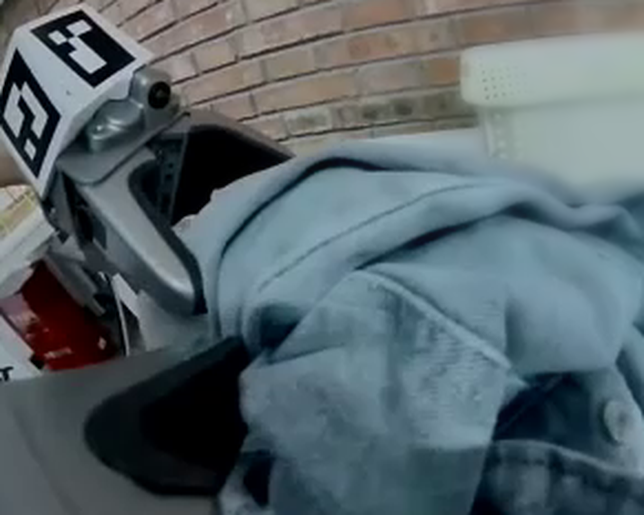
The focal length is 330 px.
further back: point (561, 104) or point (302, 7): Point (302, 7)
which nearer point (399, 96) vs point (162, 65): Point (399, 96)
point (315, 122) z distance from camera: 0.627 m
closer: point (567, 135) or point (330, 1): Point (567, 135)
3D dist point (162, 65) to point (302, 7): 0.383 m
